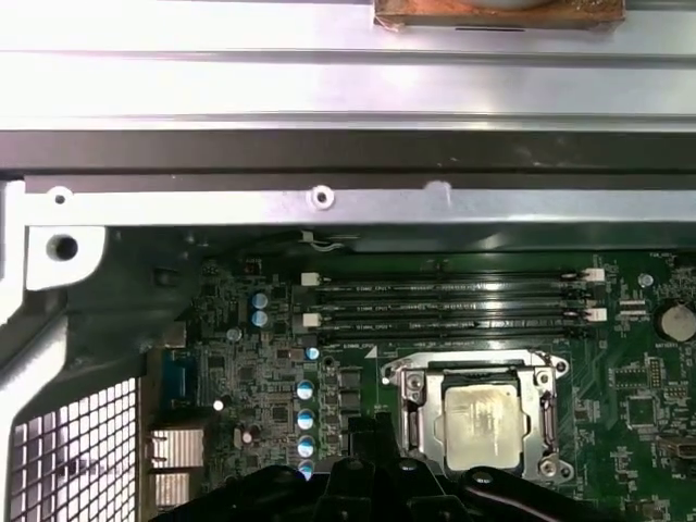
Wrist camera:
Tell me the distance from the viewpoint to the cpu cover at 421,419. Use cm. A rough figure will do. It's about 22 centimetres away.
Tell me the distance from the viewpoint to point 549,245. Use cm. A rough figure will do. 22 centimetres from the camera.
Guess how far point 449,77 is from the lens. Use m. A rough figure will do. 0.27 metres from the camera.
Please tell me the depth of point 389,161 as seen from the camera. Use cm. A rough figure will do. The camera is 8 centimetres from point 389,161.
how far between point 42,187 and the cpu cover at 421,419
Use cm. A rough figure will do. 20 centimetres or so.
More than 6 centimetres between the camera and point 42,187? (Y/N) Y
